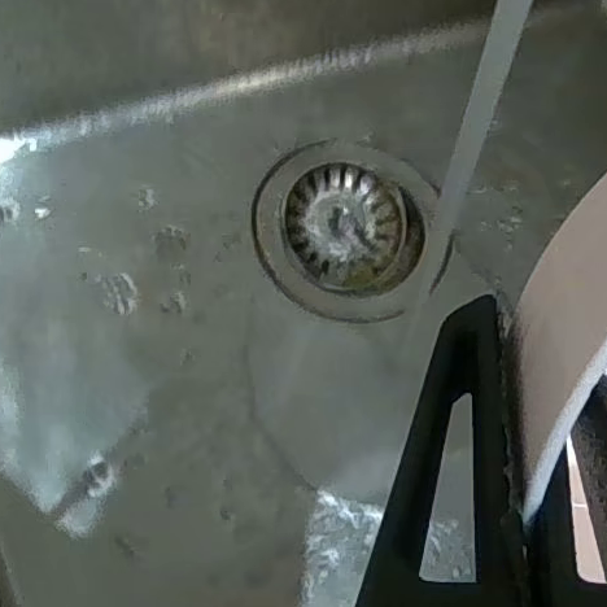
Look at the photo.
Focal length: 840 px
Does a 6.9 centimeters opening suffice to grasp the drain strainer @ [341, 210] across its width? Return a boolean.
False
